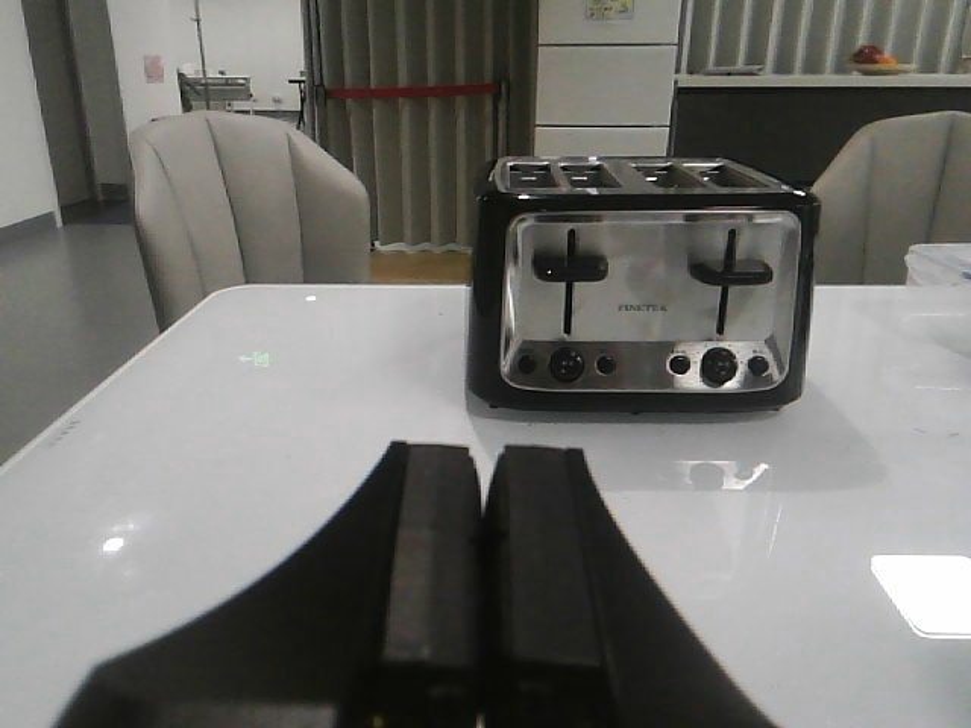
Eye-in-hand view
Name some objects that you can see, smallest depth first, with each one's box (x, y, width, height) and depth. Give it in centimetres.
1. black and silver toaster: [467, 156, 351, 255], 54.6 cm
2. beige chair: [130, 111, 240, 217], 143.9 cm
3. beige chair: [813, 112, 158, 172], 159.9 cm

